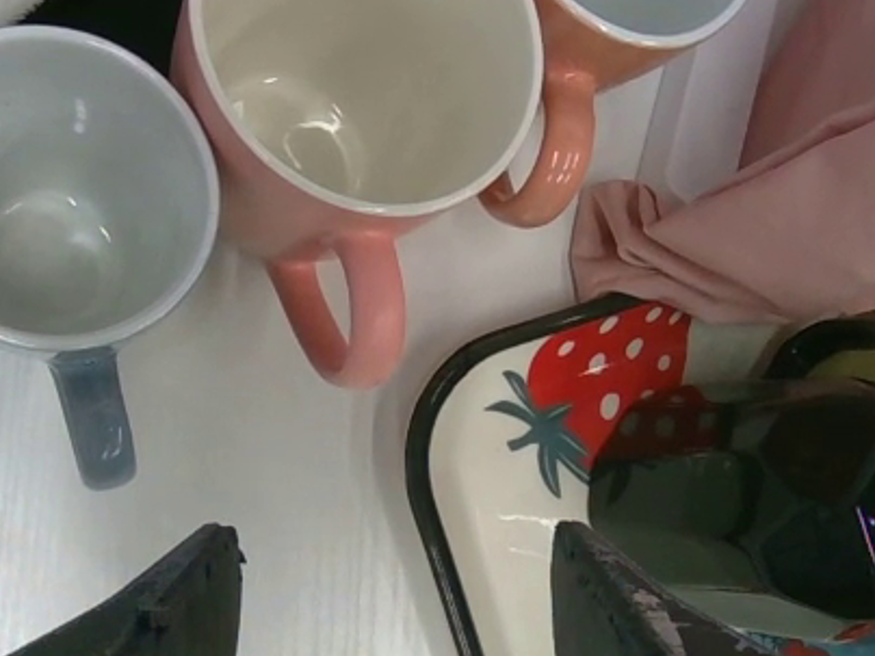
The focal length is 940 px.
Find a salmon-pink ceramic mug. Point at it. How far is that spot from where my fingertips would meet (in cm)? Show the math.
Where the fingertips would meet: at (392, 542), depth: about 14.9 cm
Salmon-pink ceramic mug: at (360, 37), depth: about 26.5 cm
Ahead = object depth - fingertip depth = 26.5 - 14.9 = 11.6 cm
Right of the fingertips: about -1.1 cm
Down from the fingertips: about -12.8 cm
Distance = sqrt(ahead^2 + right^2 + down^2) = sqrt(11.6^2 + (-1.1)^2 + (-12.8)^2) = 17.3 cm
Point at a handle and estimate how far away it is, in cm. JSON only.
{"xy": [354, 362], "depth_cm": 22.2}
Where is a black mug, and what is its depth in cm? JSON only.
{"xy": [806, 496], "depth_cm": 24.6}
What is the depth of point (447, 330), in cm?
31.7
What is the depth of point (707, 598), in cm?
28.8
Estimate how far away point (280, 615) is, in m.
0.293
